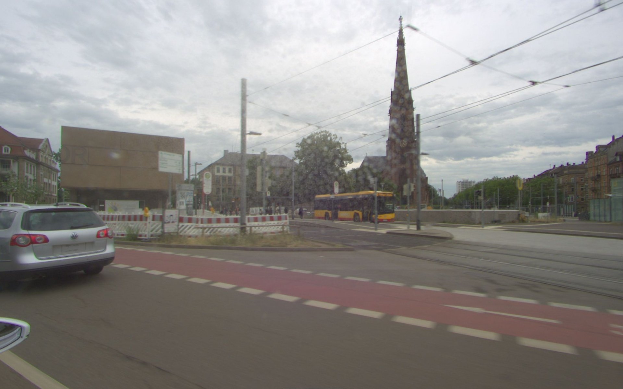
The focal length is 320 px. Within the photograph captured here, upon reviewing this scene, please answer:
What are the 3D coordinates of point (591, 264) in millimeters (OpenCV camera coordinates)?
(7651, 1689, 8727)

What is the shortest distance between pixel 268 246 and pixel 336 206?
24.6m

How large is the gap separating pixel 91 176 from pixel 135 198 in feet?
16.2

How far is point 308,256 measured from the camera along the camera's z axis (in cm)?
935

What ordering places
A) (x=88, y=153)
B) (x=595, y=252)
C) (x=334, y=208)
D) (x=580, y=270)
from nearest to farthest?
(x=580, y=270) → (x=595, y=252) → (x=88, y=153) → (x=334, y=208)

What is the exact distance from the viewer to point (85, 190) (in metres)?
29.0

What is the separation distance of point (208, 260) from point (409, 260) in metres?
5.57

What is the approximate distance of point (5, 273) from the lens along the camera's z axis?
5.17m

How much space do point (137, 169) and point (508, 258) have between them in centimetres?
2809

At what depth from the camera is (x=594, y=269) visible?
7.96 meters

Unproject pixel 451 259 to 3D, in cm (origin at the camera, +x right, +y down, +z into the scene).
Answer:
(412, 169, 941)

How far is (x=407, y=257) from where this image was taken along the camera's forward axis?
9.94 m

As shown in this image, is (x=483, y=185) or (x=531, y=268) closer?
(x=531, y=268)

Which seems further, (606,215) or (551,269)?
(606,215)

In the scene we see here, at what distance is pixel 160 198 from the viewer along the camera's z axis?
3344 centimetres

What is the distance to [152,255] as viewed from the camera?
9.27m

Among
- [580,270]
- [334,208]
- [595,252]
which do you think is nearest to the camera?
[580,270]

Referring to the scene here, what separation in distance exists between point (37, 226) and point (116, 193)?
28.5 metres

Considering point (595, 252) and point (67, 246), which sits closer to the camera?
point (67, 246)

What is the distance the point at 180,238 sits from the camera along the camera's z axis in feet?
40.2

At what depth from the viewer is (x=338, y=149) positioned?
7839 centimetres

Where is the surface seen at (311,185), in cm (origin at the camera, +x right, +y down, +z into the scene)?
(-13, -342, 7759)

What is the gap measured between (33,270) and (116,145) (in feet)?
84.5
